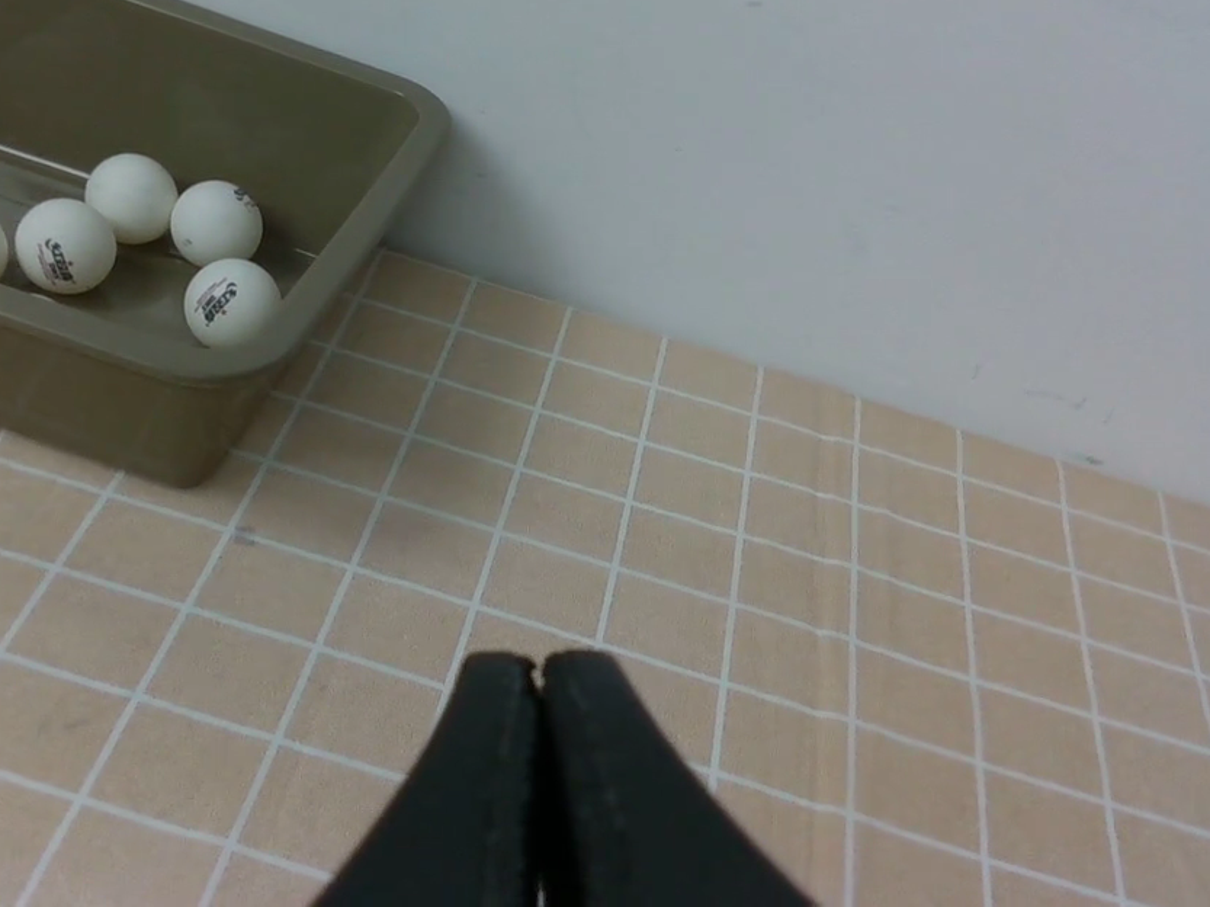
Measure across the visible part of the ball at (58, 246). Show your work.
Actual span ~ 4.0 cm
Opposite edges: (15, 246), (115, 246)
Apparent span = 115 - 15 = 100 px
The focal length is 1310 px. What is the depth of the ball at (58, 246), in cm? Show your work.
Depth = focal length * actual span / apparent span = 1310 * 4.0 / 100 = 52.4 cm
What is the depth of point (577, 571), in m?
0.508
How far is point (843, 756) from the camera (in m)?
0.467
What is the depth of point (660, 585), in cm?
51.1
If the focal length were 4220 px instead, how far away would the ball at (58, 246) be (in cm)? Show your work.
Depth = focal length * actual span / apparent span = 4220 * 4.0 / 100 = 168.8 cm
